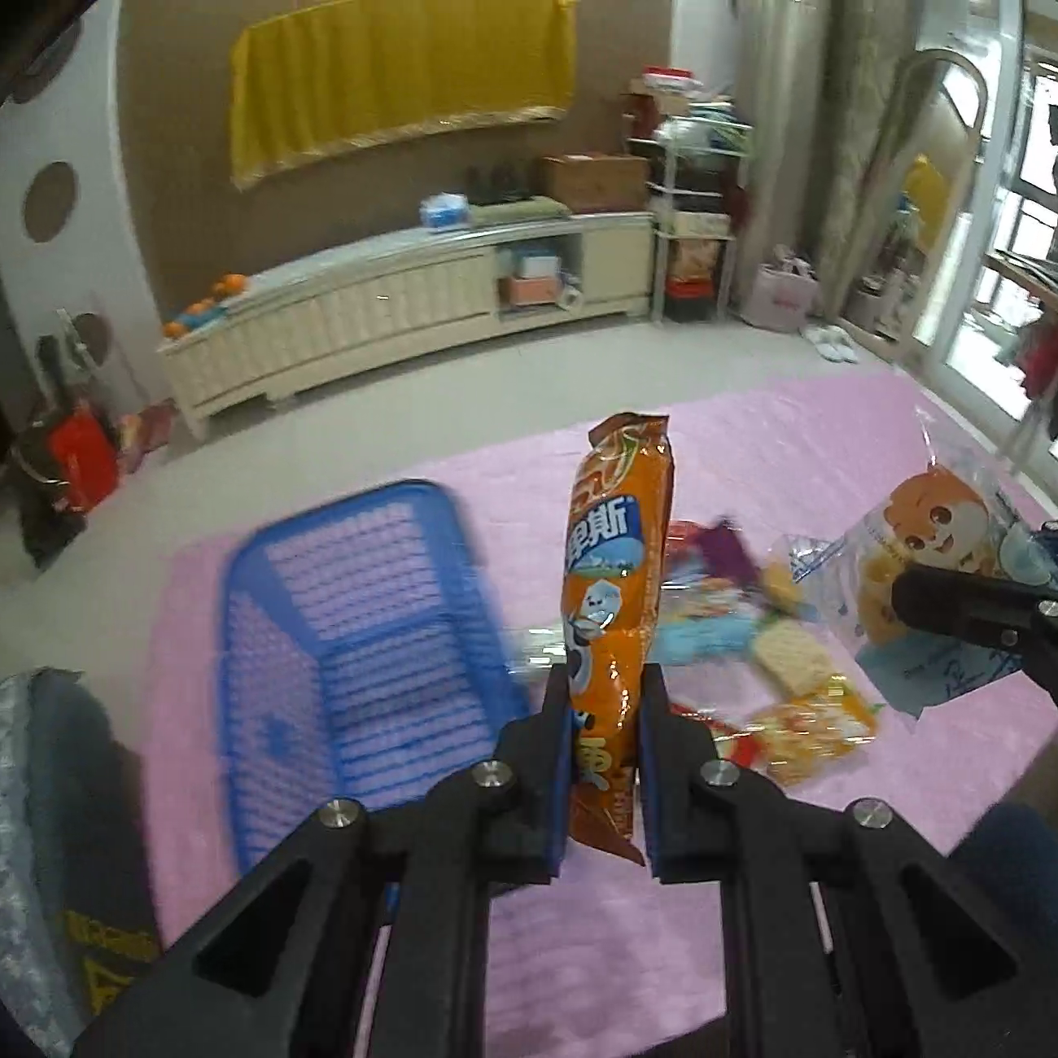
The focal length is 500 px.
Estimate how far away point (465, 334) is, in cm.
148.4
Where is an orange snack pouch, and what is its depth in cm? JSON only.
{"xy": [618, 516], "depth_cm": 11.6}
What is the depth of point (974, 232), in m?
1.171
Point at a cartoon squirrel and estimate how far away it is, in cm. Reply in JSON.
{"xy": [940, 523], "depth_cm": 11.3}
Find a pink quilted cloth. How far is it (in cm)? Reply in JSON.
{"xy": [605, 964], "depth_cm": 22.5}
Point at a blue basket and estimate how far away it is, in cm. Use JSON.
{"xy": [365, 681], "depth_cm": 35.0}
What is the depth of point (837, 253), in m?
1.634
